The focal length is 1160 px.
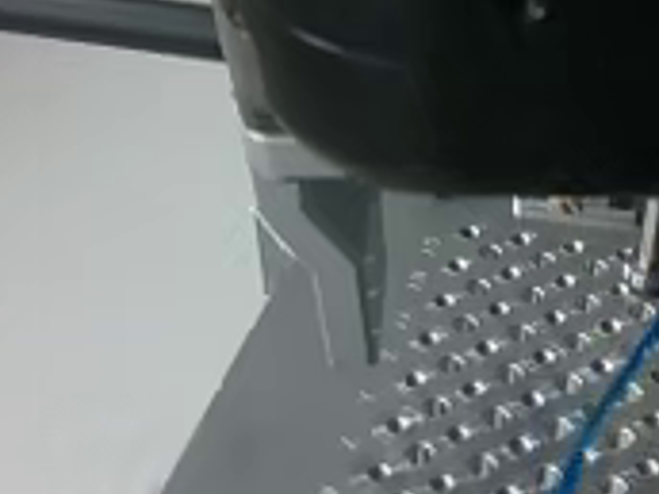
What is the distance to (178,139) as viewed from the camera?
1730mm

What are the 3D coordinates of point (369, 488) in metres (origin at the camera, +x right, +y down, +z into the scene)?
(0.012, 0.073, 0.352)

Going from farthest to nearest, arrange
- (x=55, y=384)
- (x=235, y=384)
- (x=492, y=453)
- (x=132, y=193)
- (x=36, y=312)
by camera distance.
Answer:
(x=132, y=193) → (x=36, y=312) → (x=55, y=384) → (x=235, y=384) → (x=492, y=453)

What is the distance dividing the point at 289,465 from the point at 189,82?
1.524 meters

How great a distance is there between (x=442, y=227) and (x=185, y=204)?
46.79 inches

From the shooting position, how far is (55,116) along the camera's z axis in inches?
70.42

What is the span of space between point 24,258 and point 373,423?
124.2 centimetres

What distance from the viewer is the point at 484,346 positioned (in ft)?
1.303

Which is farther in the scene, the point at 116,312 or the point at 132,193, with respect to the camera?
the point at 132,193

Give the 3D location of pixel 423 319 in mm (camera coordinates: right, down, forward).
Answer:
(33, 26, 408)

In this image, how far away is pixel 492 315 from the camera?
406 mm

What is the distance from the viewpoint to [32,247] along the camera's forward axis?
1.566 m

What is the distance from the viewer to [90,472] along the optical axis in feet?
4.206

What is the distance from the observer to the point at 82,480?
4.180 feet

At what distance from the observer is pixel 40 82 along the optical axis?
6.117 ft

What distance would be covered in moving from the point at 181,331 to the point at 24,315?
0.191 meters

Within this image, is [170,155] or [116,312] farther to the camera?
[170,155]

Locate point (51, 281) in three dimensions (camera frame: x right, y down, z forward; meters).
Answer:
(-0.341, 0.043, 1.513)

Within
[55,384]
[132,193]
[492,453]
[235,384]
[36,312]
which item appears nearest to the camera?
[492,453]

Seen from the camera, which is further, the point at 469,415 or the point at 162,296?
the point at 162,296

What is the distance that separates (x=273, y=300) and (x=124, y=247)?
1.158m

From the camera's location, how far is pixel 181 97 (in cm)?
181.0

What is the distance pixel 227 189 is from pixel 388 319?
124.0 centimetres
